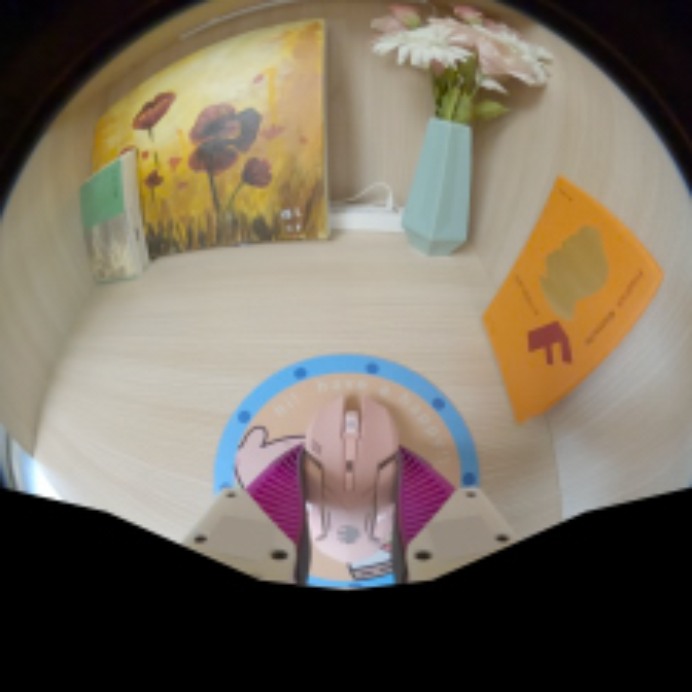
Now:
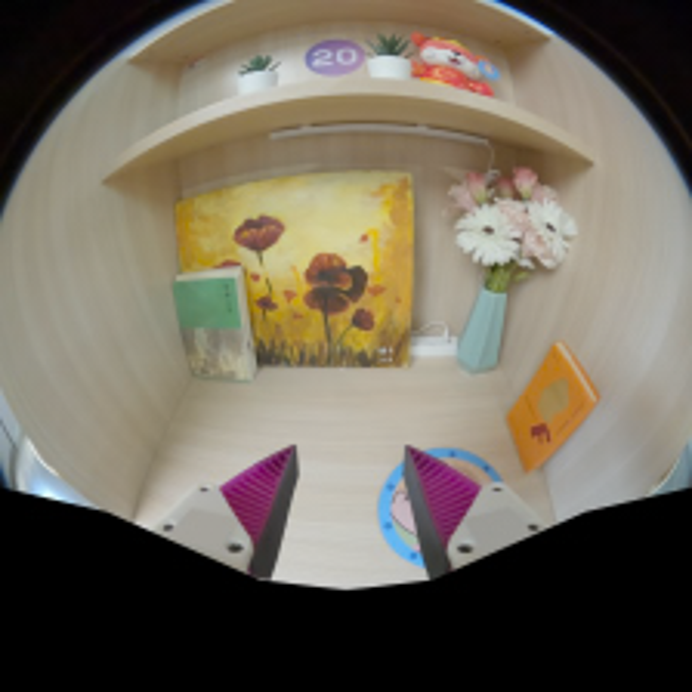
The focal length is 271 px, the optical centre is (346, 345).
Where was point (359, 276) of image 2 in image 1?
[251, 120]
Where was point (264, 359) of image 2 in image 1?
[154, 248]
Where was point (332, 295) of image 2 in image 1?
[218, 149]
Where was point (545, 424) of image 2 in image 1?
[559, 325]
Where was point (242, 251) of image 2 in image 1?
[137, 134]
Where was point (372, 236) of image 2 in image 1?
[267, 74]
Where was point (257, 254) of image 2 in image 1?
[149, 131]
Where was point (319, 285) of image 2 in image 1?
[204, 141]
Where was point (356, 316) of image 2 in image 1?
[248, 170]
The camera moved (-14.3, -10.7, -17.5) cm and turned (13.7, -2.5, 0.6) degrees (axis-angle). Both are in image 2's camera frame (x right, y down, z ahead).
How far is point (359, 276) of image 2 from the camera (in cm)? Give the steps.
Same point in image 1: (251, 120)
Lens distortion: too large to triangulate
Depth by eye ≈ 49.1 cm
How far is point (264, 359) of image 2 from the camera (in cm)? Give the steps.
Same point in image 1: (154, 248)
Lens distortion: too large to triangulate
Depth by eye ≈ 59.0 cm
